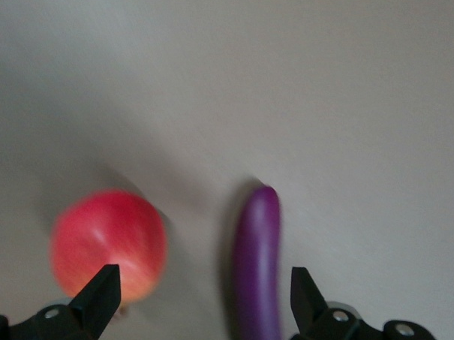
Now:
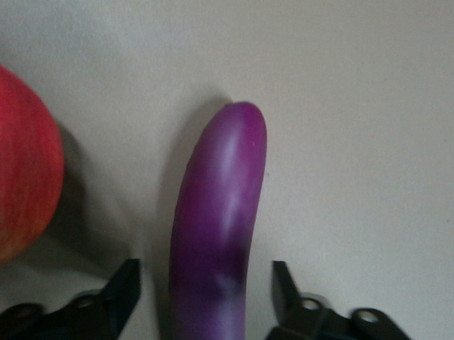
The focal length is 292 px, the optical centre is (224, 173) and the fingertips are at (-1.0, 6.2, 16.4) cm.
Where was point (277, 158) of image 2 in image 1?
[290, 211]
